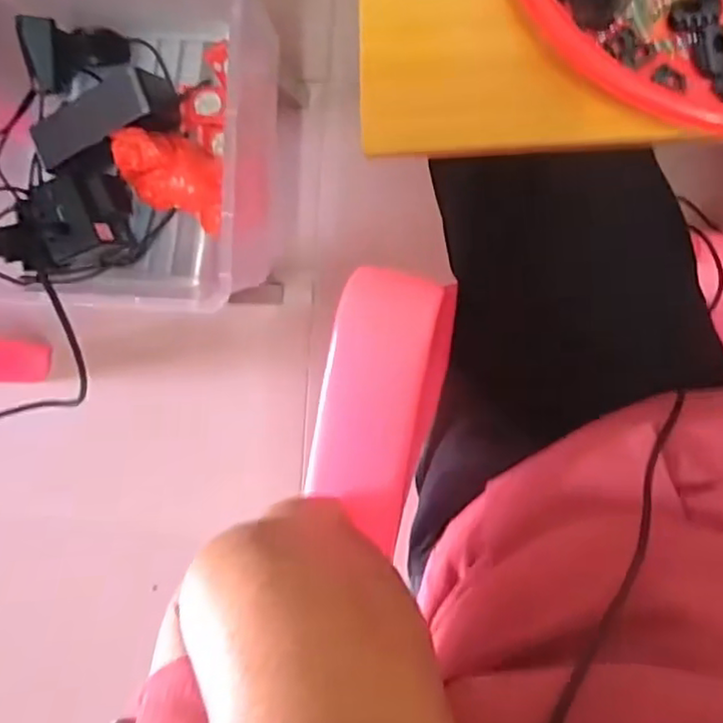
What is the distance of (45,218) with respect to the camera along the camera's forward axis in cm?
58.7

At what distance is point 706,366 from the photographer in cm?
42.7

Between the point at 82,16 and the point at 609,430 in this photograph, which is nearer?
the point at 609,430

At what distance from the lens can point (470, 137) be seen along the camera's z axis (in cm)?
31.4

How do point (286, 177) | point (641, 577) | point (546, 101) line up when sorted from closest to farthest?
point (641, 577), point (546, 101), point (286, 177)

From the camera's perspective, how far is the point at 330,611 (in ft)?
0.645

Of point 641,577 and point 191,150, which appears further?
point 191,150

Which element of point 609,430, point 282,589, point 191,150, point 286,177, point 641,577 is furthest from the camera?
point 286,177

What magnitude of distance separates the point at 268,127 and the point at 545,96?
362mm

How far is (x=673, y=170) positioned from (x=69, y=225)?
0.644 meters

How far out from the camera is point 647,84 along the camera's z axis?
0.269m

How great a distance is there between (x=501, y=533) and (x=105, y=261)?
488 mm

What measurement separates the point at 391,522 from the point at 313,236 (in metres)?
0.586

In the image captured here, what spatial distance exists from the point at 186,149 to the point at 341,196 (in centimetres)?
31.1

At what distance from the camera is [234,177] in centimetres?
48.5

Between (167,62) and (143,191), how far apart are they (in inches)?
6.01

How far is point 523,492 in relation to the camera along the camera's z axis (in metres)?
0.345

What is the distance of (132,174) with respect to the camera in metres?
0.589

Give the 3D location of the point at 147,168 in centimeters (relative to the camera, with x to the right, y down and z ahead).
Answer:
(-19.0, -17.6, 58.1)

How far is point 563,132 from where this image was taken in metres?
0.306

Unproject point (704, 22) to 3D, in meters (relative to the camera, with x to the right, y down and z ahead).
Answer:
(0.150, -0.149, 0.254)

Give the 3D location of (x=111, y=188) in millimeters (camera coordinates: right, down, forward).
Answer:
(-242, -172, 638)

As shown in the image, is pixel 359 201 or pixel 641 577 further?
pixel 359 201
